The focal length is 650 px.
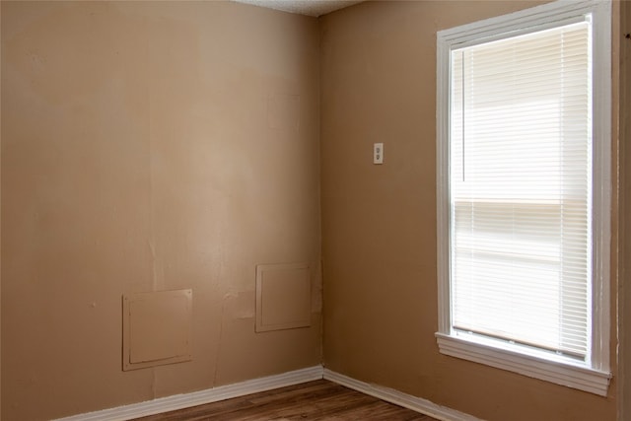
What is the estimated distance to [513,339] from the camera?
3.23m

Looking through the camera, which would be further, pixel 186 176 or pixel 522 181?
pixel 186 176

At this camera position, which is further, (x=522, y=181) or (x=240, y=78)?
(x=240, y=78)

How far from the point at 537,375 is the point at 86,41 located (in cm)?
286

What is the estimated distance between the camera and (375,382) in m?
4.04

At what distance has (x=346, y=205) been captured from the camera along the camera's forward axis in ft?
13.9

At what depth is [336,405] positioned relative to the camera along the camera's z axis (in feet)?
12.6

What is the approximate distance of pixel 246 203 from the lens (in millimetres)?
4094

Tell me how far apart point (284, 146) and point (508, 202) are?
5.24 ft

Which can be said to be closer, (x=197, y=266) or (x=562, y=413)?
(x=562, y=413)

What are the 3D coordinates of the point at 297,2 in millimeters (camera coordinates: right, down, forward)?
(-113, -1290, 4051)

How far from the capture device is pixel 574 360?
2955 millimetres

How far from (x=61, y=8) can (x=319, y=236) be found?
6.88 ft

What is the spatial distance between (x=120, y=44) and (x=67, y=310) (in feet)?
4.80

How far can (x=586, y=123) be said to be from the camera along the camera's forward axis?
2.87 m

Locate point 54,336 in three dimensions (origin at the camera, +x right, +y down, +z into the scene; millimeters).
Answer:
(-1357, 657, 3398)

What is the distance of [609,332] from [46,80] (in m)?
2.96

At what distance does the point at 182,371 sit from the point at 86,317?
678 millimetres

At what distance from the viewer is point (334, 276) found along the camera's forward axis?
4.32m

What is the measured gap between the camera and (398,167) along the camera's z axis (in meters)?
3.83

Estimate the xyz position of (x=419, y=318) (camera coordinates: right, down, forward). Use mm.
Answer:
(592, 617, 3719)
